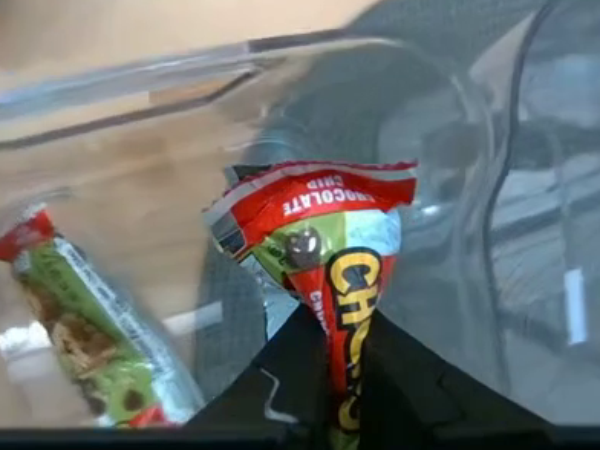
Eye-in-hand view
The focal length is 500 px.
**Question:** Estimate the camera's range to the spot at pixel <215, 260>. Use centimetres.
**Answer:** 20.9

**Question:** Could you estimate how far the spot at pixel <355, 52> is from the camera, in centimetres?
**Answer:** 21.6

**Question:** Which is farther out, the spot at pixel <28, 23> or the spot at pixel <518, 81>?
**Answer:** spot at pixel <518, 81>

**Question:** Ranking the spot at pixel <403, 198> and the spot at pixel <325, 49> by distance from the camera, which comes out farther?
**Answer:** spot at pixel <325, 49>

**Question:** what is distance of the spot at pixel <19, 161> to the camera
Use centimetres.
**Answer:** 18.9

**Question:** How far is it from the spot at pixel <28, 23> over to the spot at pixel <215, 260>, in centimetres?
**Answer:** 11.6

